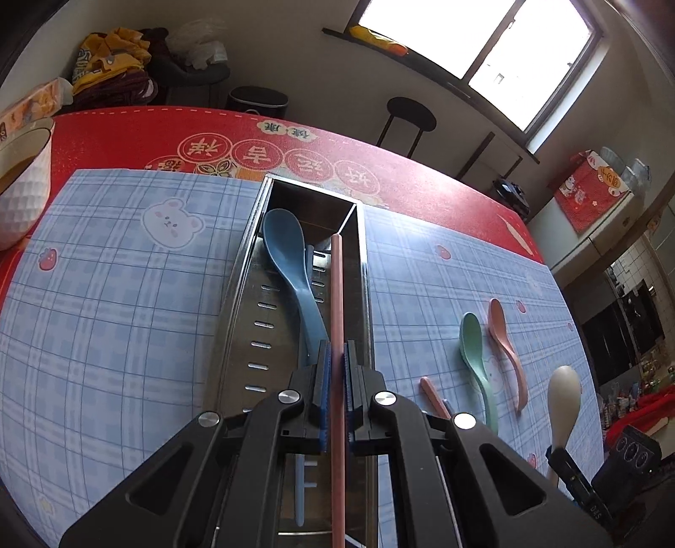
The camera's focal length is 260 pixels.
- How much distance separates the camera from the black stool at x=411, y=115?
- 95 cm
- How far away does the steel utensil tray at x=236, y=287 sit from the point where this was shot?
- 15 cm
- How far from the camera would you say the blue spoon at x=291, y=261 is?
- 21 cm
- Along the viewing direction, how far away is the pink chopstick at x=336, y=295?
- 14 cm
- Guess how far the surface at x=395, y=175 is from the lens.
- 41 cm
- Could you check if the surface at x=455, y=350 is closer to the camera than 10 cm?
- nope
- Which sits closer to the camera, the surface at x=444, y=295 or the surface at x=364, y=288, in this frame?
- the surface at x=364, y=288
